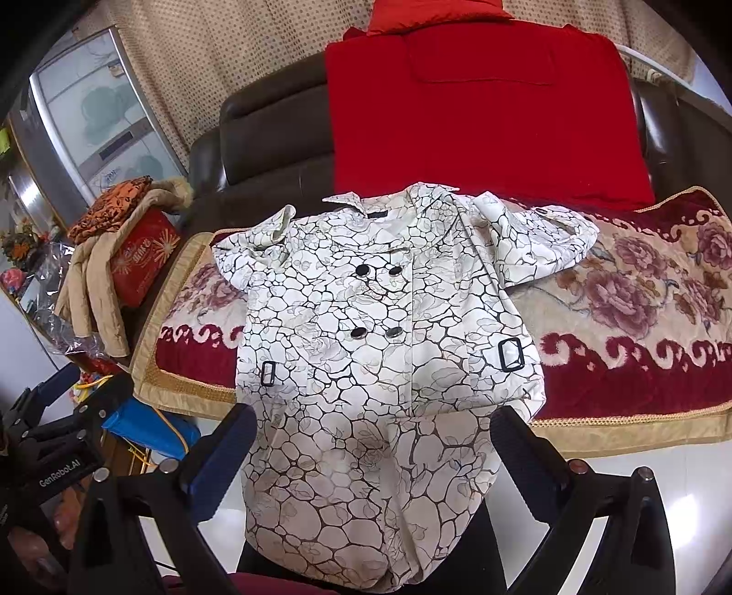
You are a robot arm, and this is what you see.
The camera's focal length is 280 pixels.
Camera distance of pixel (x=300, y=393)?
37.7cm.

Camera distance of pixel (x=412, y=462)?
23.3cm.

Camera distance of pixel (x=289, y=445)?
32.0cm.

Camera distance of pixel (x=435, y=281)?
40.7cm.

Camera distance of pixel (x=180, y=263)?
72.1cm.

